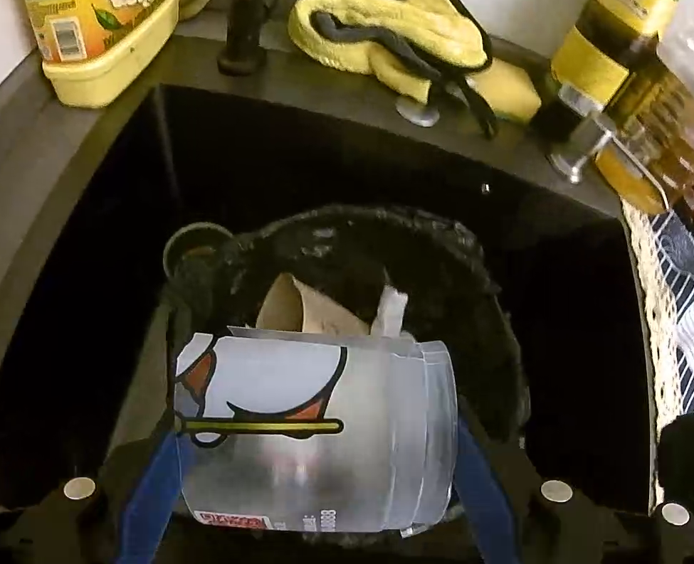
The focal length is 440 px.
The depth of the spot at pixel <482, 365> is 33 cm.
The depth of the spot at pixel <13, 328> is 18 cm.
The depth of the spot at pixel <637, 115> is 29 cm.
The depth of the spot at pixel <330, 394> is 10 cm.
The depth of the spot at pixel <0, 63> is 20 cm.
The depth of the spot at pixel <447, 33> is 31 cm.
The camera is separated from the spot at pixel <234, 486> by 10 cm.
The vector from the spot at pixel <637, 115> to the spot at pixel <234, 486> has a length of 39 cm.
